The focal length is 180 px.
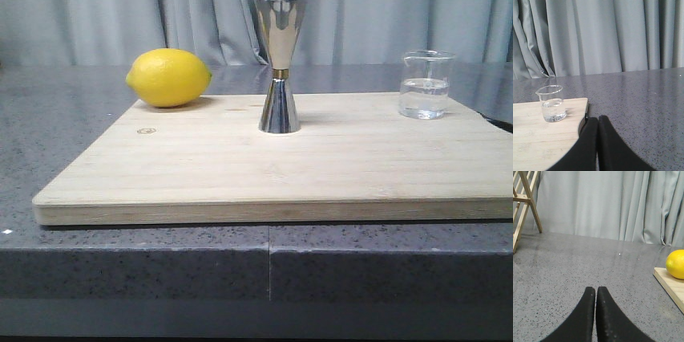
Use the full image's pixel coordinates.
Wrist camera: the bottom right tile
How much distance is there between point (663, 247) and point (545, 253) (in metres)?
0.491

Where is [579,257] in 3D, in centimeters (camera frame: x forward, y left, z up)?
(51.2, 5.6, -0.4)

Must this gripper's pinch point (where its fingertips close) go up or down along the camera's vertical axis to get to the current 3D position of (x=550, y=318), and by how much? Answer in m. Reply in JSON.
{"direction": "down", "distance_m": 0.062}

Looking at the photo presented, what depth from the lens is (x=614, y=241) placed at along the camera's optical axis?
0.751 metres

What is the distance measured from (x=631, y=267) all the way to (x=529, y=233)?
0.439 metres

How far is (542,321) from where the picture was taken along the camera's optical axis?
0.253m

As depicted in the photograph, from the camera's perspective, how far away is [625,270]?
0.460m

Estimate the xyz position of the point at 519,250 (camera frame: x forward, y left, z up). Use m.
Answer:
(0.510, 0.229, 0.018)

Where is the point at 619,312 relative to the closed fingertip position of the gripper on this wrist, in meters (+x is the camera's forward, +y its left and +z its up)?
(-0.034, -0.012, 0.002)

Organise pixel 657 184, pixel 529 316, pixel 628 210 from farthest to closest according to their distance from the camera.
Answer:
1. pixel 628 210
2. pixel 657 184
3. pixel 529 316

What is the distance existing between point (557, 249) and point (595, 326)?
470mm

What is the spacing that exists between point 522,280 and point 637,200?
1.806 feet

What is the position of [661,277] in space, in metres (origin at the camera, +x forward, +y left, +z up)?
(0.406, -0.142, -0.048)

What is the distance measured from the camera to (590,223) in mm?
767

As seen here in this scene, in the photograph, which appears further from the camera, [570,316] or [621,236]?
[621,236]

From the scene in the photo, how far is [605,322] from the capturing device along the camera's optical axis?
0.076m

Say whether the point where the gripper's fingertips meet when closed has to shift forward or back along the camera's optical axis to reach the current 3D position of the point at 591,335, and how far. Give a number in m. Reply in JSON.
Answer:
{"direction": "back", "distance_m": 0.052}

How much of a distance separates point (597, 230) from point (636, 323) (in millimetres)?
545

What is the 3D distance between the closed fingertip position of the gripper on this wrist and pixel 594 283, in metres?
0.259

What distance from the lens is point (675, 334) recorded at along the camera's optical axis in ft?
0.860

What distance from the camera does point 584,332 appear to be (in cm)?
6.7

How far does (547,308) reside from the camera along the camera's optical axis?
0.281 m

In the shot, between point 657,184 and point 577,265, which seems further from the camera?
point 657,184

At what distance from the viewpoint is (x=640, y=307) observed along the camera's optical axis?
1.028 feet

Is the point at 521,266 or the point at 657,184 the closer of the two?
the point at 521,266

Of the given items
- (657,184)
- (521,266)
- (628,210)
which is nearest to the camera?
(521,266)

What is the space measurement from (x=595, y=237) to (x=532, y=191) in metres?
0.321
